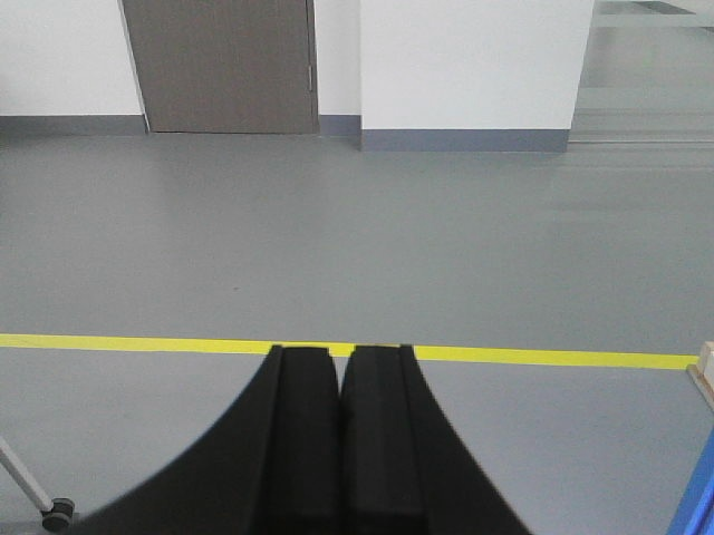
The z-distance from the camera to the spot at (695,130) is 2567mm.
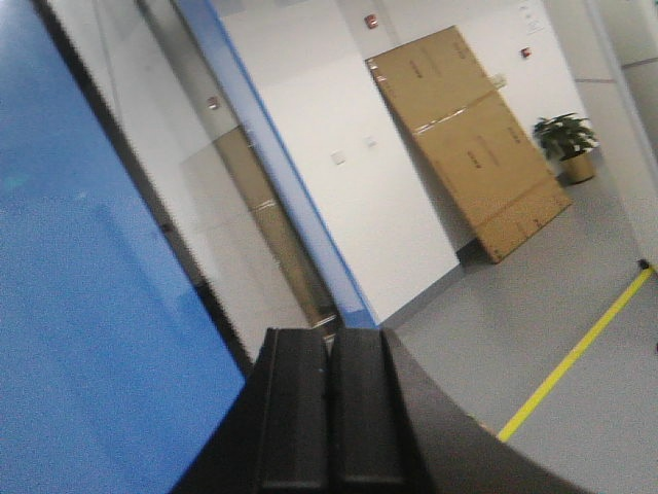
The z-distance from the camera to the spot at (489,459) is 70mm.
